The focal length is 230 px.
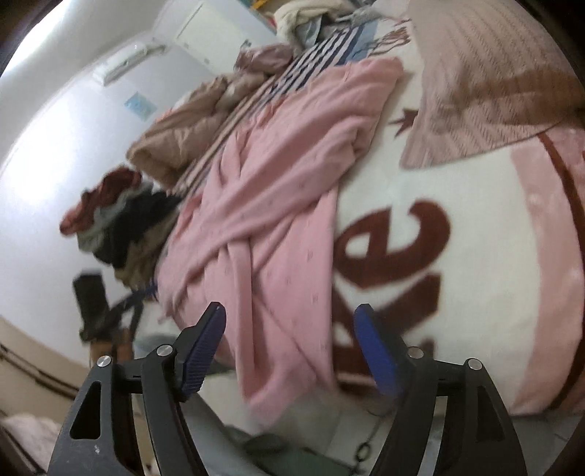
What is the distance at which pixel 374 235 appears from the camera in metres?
0.13

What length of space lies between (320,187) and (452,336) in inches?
5.68

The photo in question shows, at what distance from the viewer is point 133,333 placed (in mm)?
1929

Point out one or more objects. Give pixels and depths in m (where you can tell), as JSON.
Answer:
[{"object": "tan quilt", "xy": [176, 143], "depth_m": 0.762}, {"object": "pillow", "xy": [486, 81]}]

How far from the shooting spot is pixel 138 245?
0.42 metres

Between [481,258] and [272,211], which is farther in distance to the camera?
[272,211]

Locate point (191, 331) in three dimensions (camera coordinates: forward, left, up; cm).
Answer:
(8.5, 4.1, -3.5)

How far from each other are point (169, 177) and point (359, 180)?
90.2 cm

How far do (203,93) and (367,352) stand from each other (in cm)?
122.6

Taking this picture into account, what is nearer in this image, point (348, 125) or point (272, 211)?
point (348, 125)

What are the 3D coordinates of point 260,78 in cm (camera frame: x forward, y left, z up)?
(89.6, 13.8, 85.7)

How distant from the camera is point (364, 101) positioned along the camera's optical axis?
168 mm

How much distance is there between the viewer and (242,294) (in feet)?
0.57

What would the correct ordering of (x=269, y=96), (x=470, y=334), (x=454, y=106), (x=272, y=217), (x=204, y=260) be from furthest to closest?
(x=269, y=96) → (x=204, y=260) → (x=272, y=217) → (x=454, y=106) → (x=470, y=334)

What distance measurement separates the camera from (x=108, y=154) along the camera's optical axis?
1.80 meters

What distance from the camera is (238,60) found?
0.82m

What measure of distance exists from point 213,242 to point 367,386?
19.3cm

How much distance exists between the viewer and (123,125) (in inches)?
74.71
